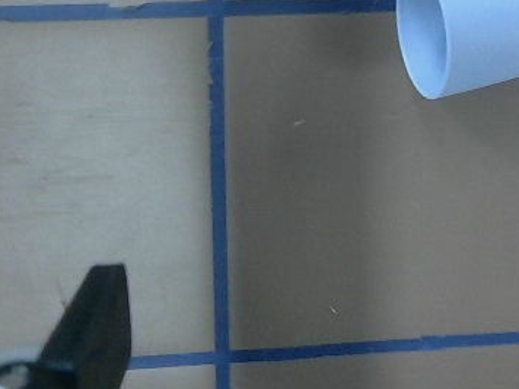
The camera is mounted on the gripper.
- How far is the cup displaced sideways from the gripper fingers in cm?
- 8.9 centimeters to the right.
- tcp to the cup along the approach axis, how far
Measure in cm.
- Around 21.0 centimeters forward.
